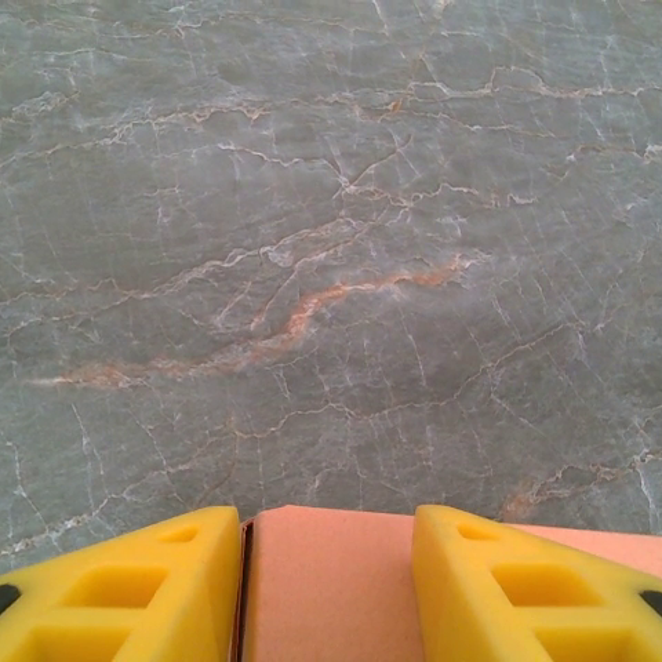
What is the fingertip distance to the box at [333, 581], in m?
0.008
